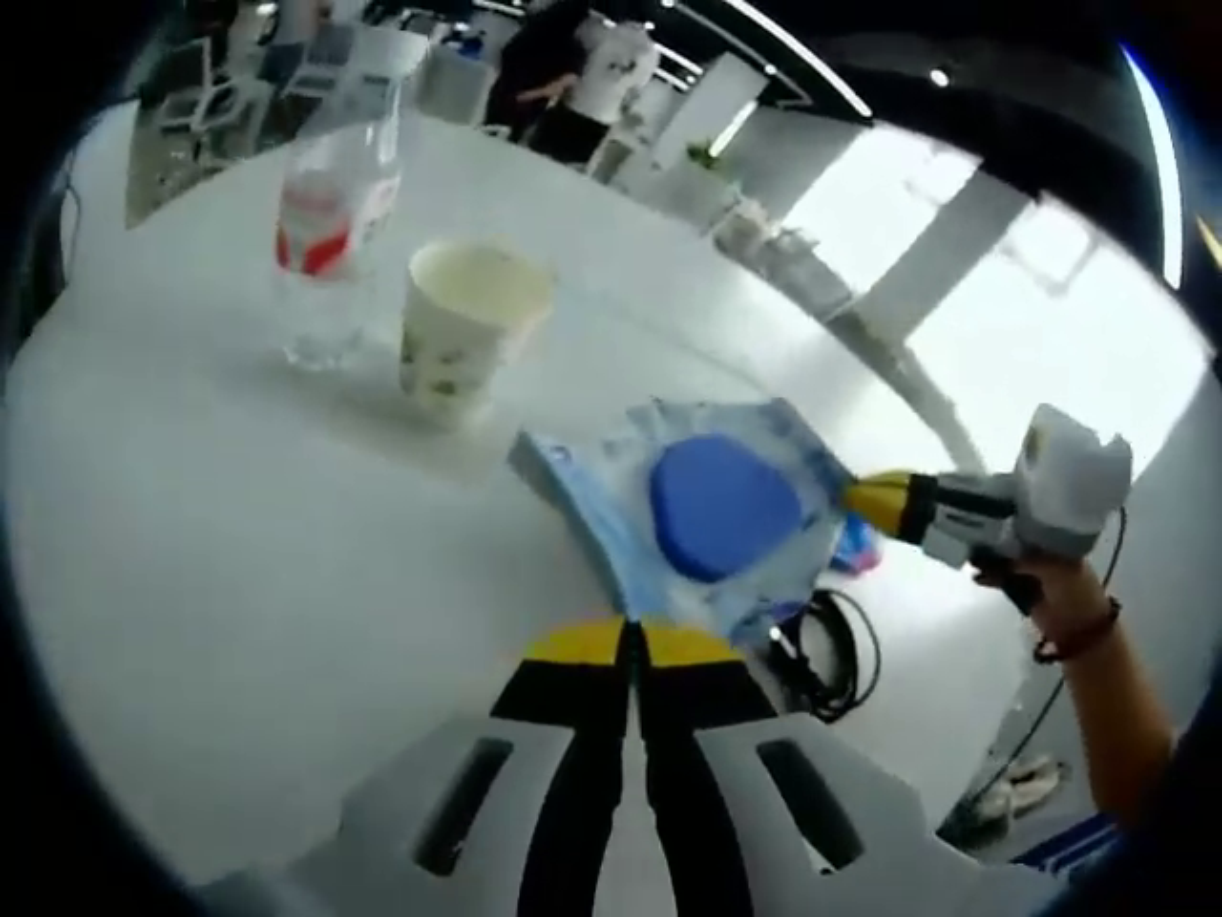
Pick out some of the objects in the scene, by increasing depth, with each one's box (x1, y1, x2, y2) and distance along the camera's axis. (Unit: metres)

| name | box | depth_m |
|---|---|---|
| paper cup | [399, 243, 554, 426] | 0.165 |
| black cable | [766, 588, 882, 724] | 0.211 |
| white chair | [584, 126, 649, 183] | 2.230 |
| green potted plant | [685, 139, 720, 172] | 2.713 |

